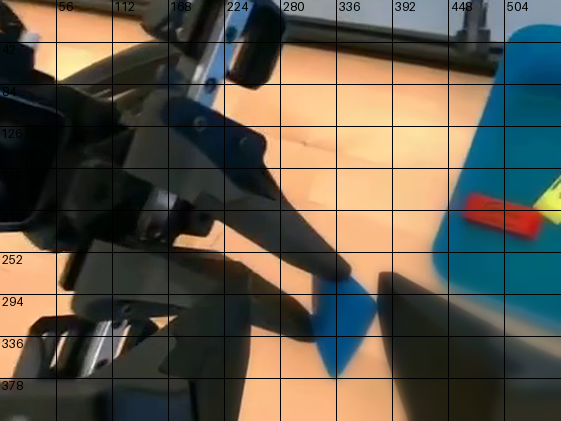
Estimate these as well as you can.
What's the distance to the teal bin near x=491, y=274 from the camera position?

296 millimeters.

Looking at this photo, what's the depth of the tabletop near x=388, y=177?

342 millimeters.

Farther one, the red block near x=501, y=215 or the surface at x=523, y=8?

The surface at x=523, y=8.

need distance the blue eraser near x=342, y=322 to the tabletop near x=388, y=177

245 millimeters.

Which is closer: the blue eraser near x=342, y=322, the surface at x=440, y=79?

The blue eraser near x=342, y=322.

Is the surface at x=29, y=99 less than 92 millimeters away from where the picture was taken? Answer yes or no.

No.

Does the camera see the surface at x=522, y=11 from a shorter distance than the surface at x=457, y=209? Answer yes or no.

No.

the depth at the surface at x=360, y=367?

299 millimeters.

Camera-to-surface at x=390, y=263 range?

318 millimeters.

